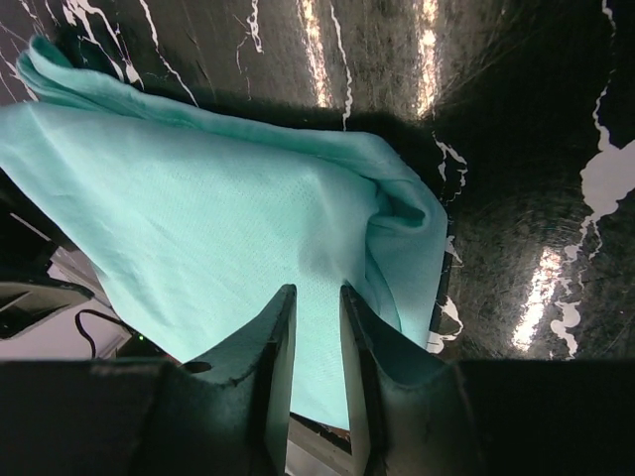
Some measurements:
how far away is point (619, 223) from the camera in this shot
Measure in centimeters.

Estimated at 9.1cm.

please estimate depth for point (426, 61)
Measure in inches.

I'd estimate 3.6in.

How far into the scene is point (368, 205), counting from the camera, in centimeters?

12.2cm.

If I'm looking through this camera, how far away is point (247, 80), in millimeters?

129mm or so.

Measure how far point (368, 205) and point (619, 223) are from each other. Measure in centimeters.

Just about 6.4cm.

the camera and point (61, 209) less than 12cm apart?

nope

